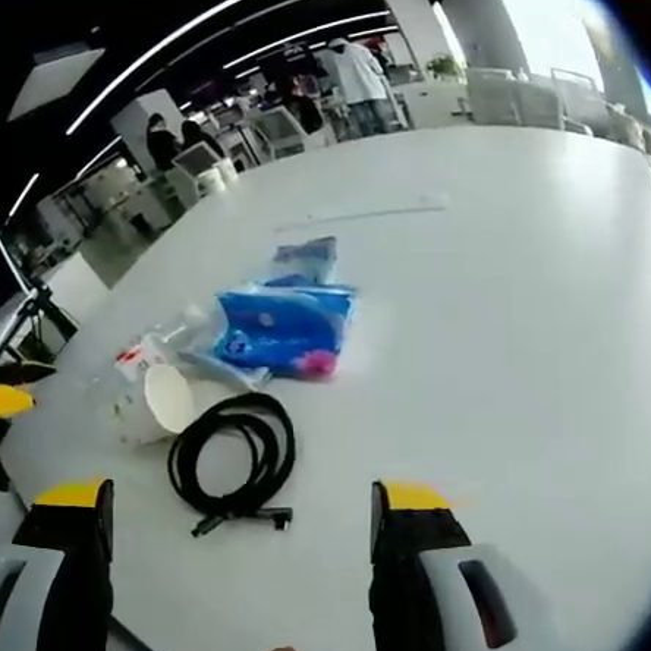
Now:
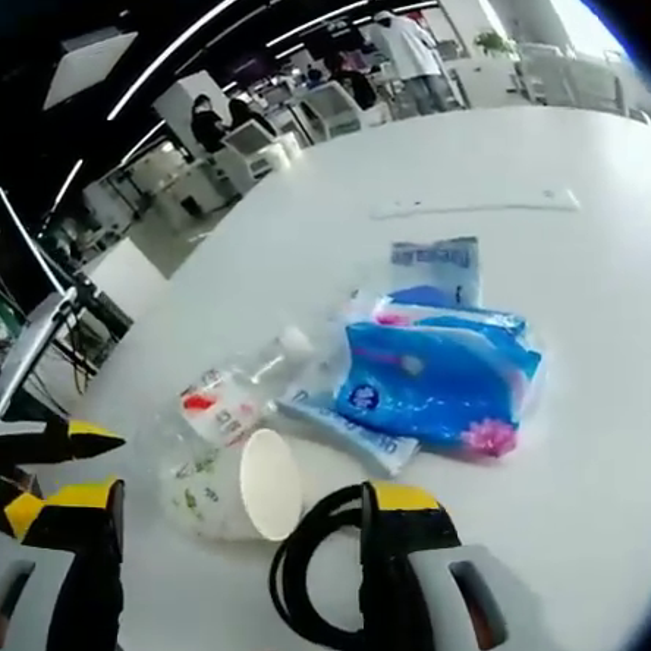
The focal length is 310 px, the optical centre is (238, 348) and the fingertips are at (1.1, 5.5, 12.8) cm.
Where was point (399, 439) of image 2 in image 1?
[256, 368]
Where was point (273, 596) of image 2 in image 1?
[170, 473]
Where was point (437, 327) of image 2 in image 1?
[281, 293]
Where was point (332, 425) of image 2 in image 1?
[213, 362]
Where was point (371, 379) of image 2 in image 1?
[239, 331]
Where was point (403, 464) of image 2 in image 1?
[257, 381]
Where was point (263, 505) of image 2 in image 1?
[162, 406]
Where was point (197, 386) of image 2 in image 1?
[127, 348]
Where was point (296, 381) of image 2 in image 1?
[194, 341]
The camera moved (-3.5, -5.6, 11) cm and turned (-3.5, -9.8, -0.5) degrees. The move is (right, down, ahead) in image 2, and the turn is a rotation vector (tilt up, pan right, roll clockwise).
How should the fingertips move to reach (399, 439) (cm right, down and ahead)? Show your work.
Match in image 1: (256, 368)
Lens distortion: too large to triangulate
Depth ≈ 17.2 cm
Right of the camera ≈ 10.3 cm
Down from the camera ≈ 5.7 cm
From the fingertips = (right, down, depth) - fingertips = (10.3, 5.7, 17.2) - (1.1, 5.5, 12.8) = (9.2, 0.2, 4.4) cm
Between the fingers? no
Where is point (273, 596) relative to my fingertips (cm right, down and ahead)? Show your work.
Match in image 1: (170, 473)
Lens distortion: too large to triangulate
Depth ≈ 14.2 cm
Right of the camera ≈ 2.1 cm
Down from the camera ≈ 14.9 cm
From the fingertips = (right, down, depth) - fingertips = (2.1, 14.9, 14.2) - (1.1, 5.5, 12.8) = (1.0, 9.4, 1.4) cm
Between the fingers? no
